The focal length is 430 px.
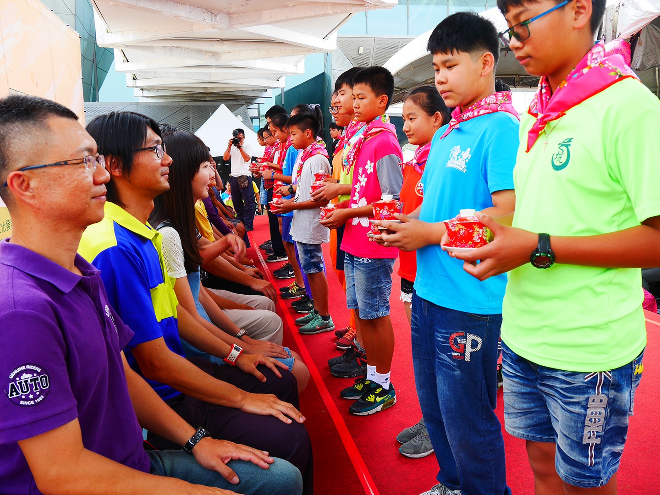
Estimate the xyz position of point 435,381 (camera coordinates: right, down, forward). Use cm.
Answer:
(39, 49, 158)

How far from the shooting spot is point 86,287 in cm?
108

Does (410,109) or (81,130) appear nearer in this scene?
(81,130)

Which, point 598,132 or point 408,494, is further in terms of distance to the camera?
point 408,494

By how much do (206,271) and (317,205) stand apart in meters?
1.00

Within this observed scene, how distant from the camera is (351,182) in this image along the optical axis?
2.66m

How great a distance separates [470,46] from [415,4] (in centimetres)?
1167

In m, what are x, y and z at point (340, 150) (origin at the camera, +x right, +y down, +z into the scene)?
(0.08, -0.70, 3.11)

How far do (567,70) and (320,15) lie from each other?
5.68 meters

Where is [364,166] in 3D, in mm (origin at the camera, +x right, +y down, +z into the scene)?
(198, -462, 2463)

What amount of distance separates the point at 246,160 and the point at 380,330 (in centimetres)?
570

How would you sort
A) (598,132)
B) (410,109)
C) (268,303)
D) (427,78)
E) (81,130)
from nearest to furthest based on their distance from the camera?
(598,132) → (81,130) → (410,109) → (268,303) → (427,78)

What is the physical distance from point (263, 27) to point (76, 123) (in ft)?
21.9

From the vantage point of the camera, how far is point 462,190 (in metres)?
1.40

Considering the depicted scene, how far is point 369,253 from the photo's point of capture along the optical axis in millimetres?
2398

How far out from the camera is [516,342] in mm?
1070

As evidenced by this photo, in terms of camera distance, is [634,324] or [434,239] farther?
[434,239]

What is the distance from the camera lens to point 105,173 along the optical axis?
1.14m

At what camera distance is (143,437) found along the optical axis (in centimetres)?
140

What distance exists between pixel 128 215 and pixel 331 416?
5.19 ft

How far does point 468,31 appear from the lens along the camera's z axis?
142 centimetres

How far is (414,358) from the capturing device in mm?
1609

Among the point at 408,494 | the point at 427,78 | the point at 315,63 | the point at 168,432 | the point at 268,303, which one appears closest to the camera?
the point at 168,432
